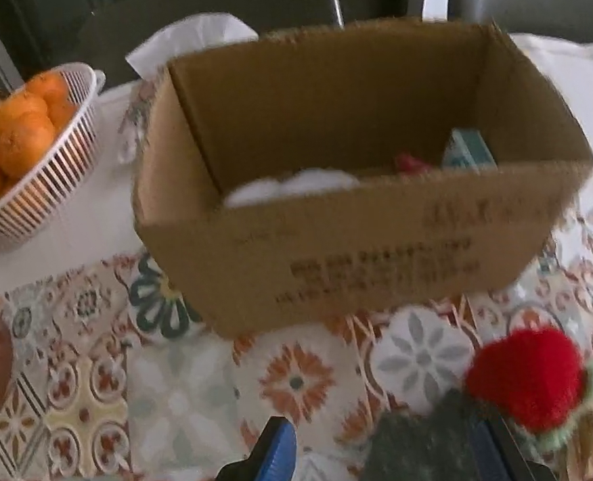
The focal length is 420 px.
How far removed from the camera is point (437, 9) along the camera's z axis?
1.257 meters

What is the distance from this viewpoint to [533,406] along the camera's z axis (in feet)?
0.650

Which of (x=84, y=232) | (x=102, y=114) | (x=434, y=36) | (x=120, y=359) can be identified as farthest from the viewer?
(x=102, y=114)

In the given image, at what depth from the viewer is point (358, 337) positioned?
296 mm

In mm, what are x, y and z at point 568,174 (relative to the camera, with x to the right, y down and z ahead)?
(131, -39, 173)

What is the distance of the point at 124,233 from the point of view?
38.7 cm

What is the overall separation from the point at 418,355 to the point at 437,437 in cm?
7.1

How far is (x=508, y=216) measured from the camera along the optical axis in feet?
0.663

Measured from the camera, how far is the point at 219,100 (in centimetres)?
29.5

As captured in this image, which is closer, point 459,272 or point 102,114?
point 459,272

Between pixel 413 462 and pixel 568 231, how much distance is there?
0.253 m

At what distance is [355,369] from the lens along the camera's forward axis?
0.929 feet

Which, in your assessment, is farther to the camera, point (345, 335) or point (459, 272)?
point (345, 335)

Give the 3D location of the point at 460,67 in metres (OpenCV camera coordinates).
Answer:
(0.116, -0.137, 0.282)

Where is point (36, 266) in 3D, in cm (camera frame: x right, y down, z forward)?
(-28.6, 1.3, 39.1)

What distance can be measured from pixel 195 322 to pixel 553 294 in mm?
292

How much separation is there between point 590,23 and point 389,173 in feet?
1.805

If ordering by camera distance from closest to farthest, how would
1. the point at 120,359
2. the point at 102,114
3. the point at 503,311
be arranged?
the point at 503,311, the point at 120,359, the point at 102,114

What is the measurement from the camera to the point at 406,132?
341mm

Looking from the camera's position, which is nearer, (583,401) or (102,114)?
(583,401)

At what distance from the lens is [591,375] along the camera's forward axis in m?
0.201

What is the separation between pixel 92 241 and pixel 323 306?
0.855ft

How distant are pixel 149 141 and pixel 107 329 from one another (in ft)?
0.631
